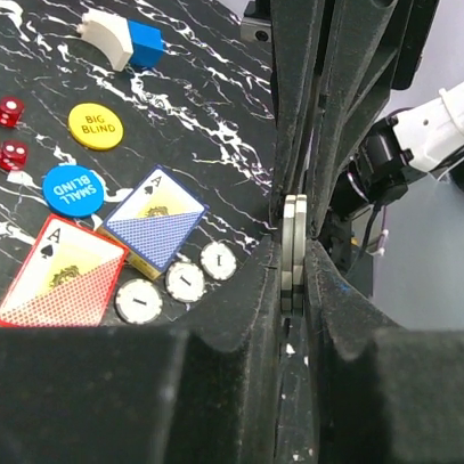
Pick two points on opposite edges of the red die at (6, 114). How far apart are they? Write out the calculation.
Actual span ≈ 2.6 cm
Edges: (1, 124), (15, 97)
Span in the image = √((15 - 1)² + (124 - 97)²) = 30 px
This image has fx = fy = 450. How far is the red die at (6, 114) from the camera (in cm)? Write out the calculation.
Distance = focal length × actual span / span in the image = 450 × 2.6 / 30 = 39.0 cm
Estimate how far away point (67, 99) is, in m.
0.426
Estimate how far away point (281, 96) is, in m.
0.144
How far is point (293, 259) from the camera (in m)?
0.129
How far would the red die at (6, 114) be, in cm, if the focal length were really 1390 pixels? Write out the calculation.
Distance = focal length × actual span / span in the image = 1390 × 2.6 / 30 = 120.5 cm
